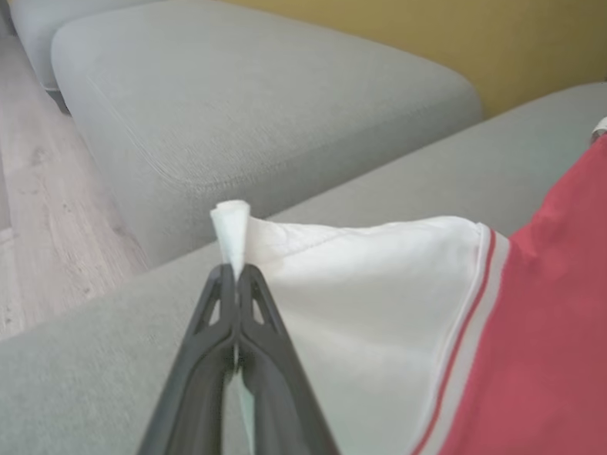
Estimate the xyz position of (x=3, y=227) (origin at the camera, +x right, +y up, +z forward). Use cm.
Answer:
(-77.2, 0.4, 84.9)

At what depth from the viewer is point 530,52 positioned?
2.157 ft

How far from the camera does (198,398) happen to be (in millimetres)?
63

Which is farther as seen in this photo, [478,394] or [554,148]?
[554,148]

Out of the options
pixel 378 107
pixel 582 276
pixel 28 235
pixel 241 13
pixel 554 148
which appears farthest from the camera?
pixel 241 13

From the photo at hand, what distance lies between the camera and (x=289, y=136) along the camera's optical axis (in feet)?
1.615

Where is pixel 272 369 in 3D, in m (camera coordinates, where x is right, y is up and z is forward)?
(-0.006, -0.027, 0.070)

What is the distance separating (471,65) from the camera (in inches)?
27.95

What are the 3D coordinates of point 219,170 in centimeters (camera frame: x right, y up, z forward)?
(-10.1, 6.9, 44.5)

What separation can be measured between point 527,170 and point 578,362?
203mm

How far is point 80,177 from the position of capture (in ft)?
3.372

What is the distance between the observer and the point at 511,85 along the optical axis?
0.693m

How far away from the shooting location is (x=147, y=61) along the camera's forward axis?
0.678m

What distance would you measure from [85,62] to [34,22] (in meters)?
0.753

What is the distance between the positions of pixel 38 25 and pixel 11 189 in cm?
64.1

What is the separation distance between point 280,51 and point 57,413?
0.652 m

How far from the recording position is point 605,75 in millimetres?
788

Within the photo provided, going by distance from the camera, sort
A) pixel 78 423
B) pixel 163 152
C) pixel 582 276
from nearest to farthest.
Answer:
pixel 78 423
pixel 582 276
pixel 163 152

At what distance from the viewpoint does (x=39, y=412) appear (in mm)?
186

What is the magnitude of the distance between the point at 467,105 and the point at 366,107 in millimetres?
194

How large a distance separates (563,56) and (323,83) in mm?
387

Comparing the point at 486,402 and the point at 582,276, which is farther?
the point at 582,276

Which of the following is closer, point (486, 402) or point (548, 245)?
point (486, 402)
